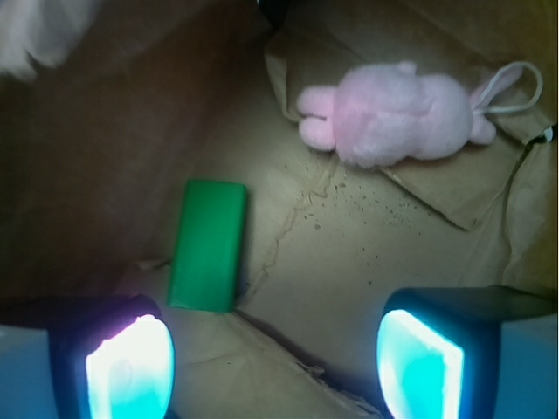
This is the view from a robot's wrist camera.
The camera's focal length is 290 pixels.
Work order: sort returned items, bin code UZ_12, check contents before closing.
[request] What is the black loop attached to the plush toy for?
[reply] The loop attached to the plush toy is white, not black, and it looks like a cord for hanging it.
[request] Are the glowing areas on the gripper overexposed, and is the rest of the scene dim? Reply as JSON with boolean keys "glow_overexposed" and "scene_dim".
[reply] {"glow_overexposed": true, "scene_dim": true}
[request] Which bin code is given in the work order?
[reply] The bin code in the work order is UZ_12.
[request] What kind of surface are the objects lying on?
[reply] Creased brown paper
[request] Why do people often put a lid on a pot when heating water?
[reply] A lid keeps heat and steam in, so the water boils faster.
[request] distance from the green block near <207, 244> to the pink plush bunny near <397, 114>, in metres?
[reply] 0.102
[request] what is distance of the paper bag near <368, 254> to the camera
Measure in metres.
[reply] 0.148
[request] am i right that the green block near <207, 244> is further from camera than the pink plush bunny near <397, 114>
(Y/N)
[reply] Y
